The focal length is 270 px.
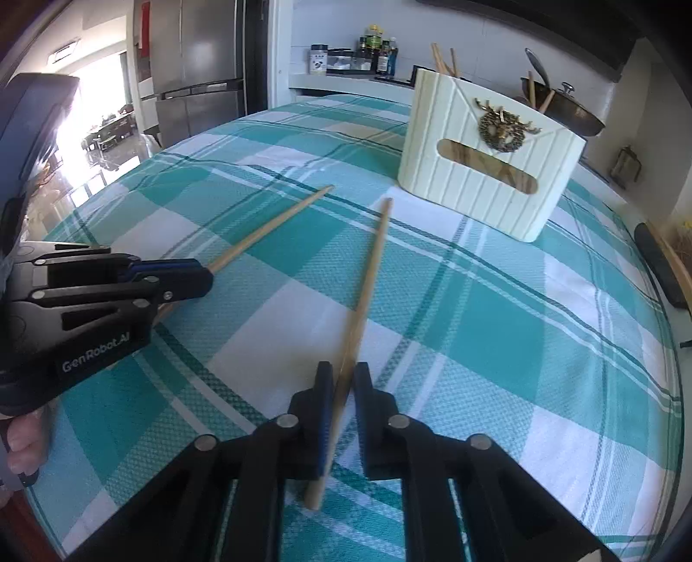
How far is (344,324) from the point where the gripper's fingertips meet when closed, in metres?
0.027

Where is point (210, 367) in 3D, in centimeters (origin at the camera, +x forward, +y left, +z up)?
(12.3, 6.8, -3.6)

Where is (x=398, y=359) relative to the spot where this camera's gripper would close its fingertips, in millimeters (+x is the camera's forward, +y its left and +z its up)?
(4, -28, 5)

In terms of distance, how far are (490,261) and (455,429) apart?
0.138 metres

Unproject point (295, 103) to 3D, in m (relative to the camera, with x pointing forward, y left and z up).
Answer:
(0.496, 0.108, 0.461)

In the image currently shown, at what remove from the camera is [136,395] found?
10.5 cm

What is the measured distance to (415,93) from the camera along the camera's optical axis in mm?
174

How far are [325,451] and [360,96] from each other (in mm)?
774

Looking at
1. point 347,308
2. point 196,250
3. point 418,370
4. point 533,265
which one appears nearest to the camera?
point 418,370

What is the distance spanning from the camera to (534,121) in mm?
129

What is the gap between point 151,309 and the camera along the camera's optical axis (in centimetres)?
9.0

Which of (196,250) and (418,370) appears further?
(196,250)

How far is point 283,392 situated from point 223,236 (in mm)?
129

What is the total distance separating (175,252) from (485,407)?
22.9 centimetres

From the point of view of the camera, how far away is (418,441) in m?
0.068

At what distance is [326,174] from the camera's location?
9.90 inches

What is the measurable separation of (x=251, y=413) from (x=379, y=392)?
6.1 cm

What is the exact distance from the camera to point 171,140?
1.056m

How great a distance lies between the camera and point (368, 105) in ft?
1.667

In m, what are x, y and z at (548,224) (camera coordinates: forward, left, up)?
(0.249, -0.260, 0.094)

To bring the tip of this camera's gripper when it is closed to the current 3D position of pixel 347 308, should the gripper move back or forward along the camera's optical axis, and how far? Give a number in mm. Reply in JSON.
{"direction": "forward", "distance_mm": 23}

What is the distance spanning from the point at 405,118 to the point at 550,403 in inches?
21.99

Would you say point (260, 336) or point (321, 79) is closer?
point (260, 336)

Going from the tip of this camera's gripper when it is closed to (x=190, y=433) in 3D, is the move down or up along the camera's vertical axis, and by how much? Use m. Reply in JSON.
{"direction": "down", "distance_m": 0.028}

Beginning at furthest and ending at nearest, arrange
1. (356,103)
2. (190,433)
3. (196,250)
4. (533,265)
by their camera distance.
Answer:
1. (356,103)
2. (533,265)
3. (196,250)
4. (190,433)

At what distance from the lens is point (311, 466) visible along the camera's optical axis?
0.215 feet
